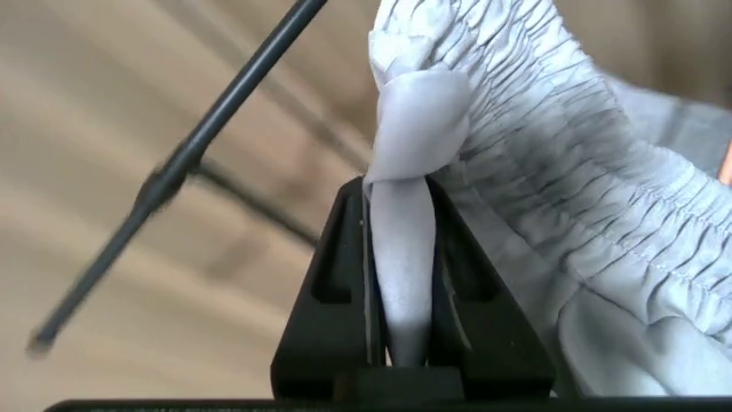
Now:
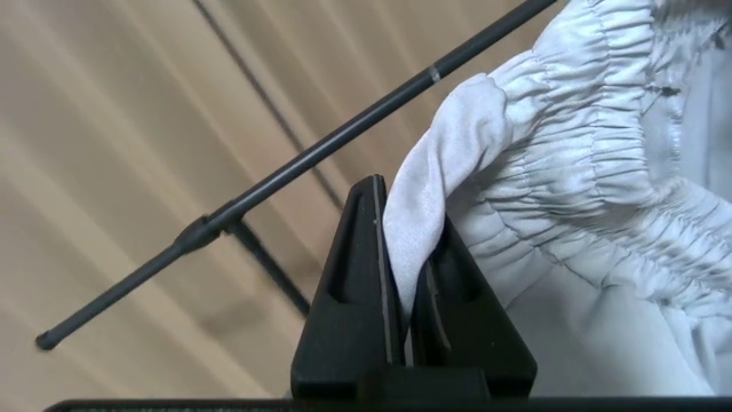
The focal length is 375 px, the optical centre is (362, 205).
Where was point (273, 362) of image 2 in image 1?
[285, 288]
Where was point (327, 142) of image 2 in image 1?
[271, 43]
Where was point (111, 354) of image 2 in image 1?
[123, 325]
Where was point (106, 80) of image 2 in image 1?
out of view
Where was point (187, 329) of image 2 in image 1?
[189, 282]
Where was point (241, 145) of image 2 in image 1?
[174, 75]
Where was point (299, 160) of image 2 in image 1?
[244, 74]
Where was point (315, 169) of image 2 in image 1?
[267, 83]
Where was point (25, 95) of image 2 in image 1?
out of view
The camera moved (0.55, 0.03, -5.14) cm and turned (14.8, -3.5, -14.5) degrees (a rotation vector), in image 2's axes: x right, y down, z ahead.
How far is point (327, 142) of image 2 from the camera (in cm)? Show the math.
Same point in image 1: (271, 43)
Lens distortion: small
With the camera's turn undone = (271, 43) rotated by (-14.8, 3.5, 14.5) degrees = (329, 136)
Parallax in y = 136 - 142 = -6 px, too small to triangulate
Estimated depth ≈ 45.6 cm
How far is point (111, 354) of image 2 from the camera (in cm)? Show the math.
Same point in image 1: (123, 325)
Lens distortion: small
With the camera's turn undone = (123, 325) rotated by (-14.8, 3.5, 14.5) degrees = (96, 366)
Parallax in x = 96 - 111 = -15 px
Pixels from centre = 96 - 362 = -266 px
Depth = (focal length × move right - pixels from centre × move ahead) / parallax = (375 × 0.55 - (-266) × (-5.14)) / (-15) = (206.25 - 1367.24) / (-15) = -1160.99 / (-15) = 77.4 cm
